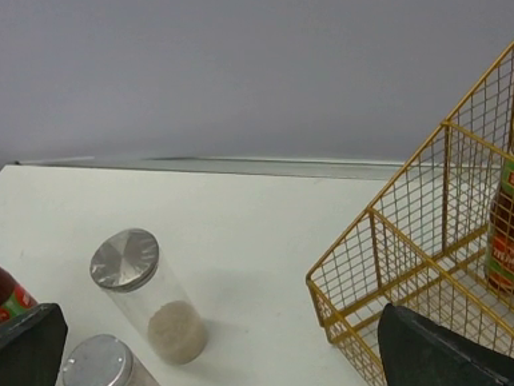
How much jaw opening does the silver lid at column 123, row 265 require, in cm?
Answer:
7 centimetres
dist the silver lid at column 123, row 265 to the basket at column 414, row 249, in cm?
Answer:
25 centimetres
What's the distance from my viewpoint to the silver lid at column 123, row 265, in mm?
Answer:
478 millimetres
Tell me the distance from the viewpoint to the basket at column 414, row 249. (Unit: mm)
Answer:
385 millimetres
